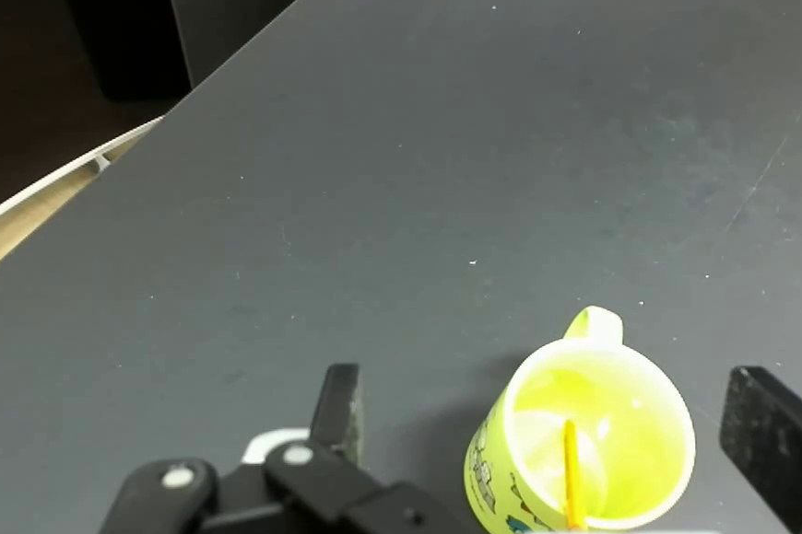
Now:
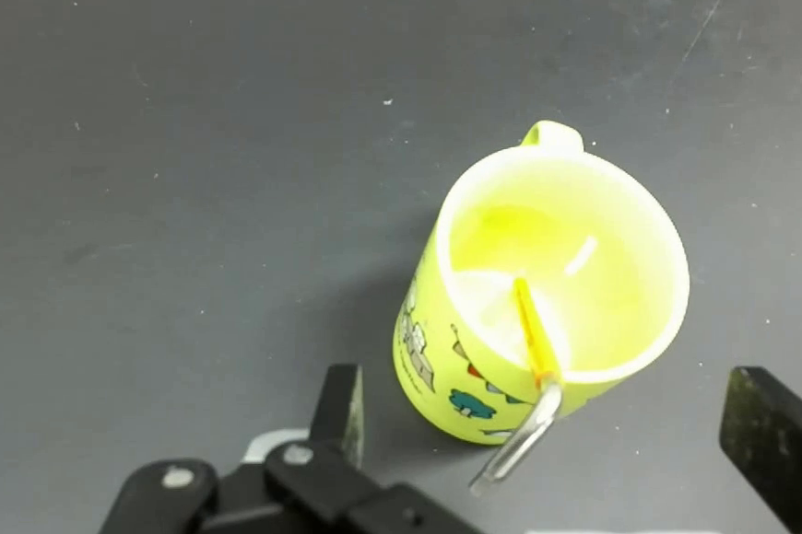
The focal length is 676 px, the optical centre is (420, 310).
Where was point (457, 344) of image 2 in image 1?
[514, 487]
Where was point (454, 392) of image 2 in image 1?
[509, 517]
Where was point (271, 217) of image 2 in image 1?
[377, 355]
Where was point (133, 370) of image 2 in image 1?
hidden
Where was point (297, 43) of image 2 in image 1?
[405, 212]
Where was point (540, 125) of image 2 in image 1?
[589, 311]
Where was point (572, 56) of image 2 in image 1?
[628, 226]
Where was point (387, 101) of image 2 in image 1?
[473, 262]
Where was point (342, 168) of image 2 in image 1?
[434, 317]
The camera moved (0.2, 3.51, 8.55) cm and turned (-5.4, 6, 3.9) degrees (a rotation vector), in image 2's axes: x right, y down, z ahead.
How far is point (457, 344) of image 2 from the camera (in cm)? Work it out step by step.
Same point in image 1: (514, 487)
Lens distortion: small
With the camera's turn undone = (514, 487) rotated by (5.4, -6, -3.9) degrees = (451, 415)
Disparity in y = 415 - 344 = 71 px
Pixels from centre = 415 - 310 = 105 px
Depth = (focal length · move down - pixels from centre · move ahead) / disparity = (676 · 3.51 - 105 · 8.55) / 71 = (2372.76 - 897.75) / 71 = 1475.01 / 71 = 20.8 cm
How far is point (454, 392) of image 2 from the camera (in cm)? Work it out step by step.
Same point in image 1: (509, 517)
Lens distortion: small
With the camera's turn undone = (509, 517) rotated by (5.4, -6, -3.9) degrees = (448, 444)
Disparity in y = 444 - 392 = 52 px
Pixels from centre = 444 - 310 = 134 px
Depth = (focal length · move down - pixels from centre · move ahead) / disparity = (676 · 3.51 - 134 · 8.55) / 52 = (2372.76 - 1145.7) / 52 = 1227.06 / 52 = 23.6 cm
